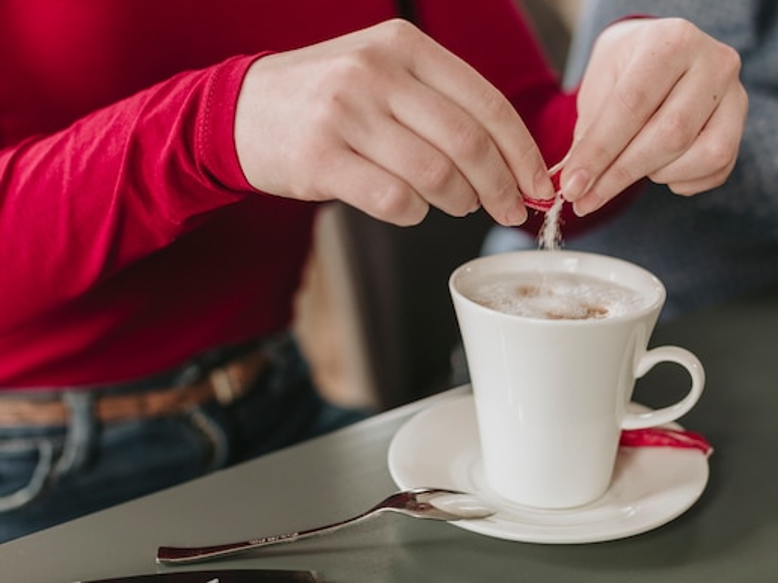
the metal spoon distance from viewpoint (metres) = 0.566
true distance the metal spoon @ 392,503 to the white coffee cup @ 561,377 (metres) = 0.082
the white saucer size along longest axis (metres) = 0.125
the white coffee cup real width (metres) = 0.092
the metal spoon major axis length (metres) = 0.128
